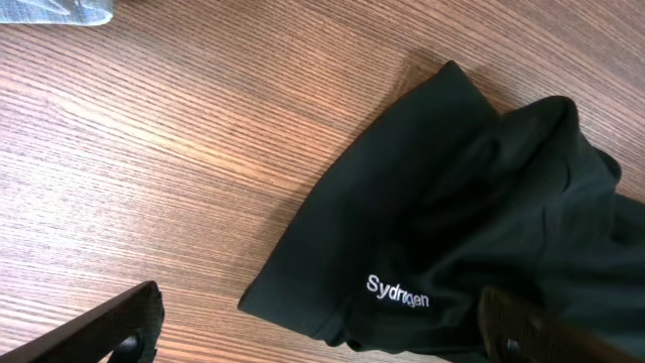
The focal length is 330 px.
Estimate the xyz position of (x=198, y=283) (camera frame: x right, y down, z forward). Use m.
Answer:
(-0.083, 0.067, 0.216)

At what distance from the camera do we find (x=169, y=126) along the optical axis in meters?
0.174

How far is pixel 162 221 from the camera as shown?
19.4 centimetres

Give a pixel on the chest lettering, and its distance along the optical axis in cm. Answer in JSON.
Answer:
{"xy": [398, 293], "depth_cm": 22.8}

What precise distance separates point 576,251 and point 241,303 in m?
0.249

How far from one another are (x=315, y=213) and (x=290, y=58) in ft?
0.304

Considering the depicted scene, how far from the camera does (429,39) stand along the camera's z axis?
17.9cm

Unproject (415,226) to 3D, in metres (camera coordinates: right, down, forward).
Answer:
(0.062, 0.030, 0.220)

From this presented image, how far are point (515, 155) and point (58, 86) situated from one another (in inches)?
10.18

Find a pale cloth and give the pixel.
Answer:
(60, 11)

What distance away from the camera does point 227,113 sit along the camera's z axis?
0.177m

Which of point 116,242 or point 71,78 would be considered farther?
point 116,242

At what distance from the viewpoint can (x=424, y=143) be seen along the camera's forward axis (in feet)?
0.657

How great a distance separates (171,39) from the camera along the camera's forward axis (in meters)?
0.159

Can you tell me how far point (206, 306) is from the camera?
0.734 ft

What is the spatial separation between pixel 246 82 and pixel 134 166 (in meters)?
0.078

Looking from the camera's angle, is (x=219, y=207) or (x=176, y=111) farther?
(x=219, y=207)

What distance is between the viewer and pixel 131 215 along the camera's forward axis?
0.190 m

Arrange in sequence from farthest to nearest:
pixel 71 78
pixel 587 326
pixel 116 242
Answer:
pixel 587 326 > pixel 116 242 > pixel 71 78
